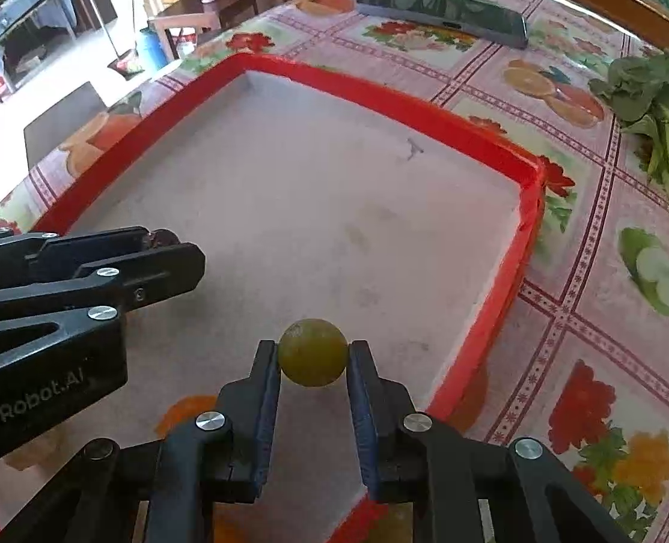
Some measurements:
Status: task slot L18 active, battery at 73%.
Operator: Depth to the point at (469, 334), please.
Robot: Estimated at 12.8 centimeters.
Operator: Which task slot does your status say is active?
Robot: Task slot L18
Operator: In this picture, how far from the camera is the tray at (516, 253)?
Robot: Roughly 13.1 centimeters.
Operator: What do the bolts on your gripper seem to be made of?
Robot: They seem to be made of metal.
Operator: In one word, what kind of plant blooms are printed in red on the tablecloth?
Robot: Flowers
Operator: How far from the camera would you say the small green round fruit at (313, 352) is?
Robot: 11.3 centimeters.
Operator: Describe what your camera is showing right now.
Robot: A small round yellow-green fruit is between two black gripper fingers above a pale tray with a red rim, on a table covered with a colourful patterned tablecloth, with a phone and some green leaves nearby.
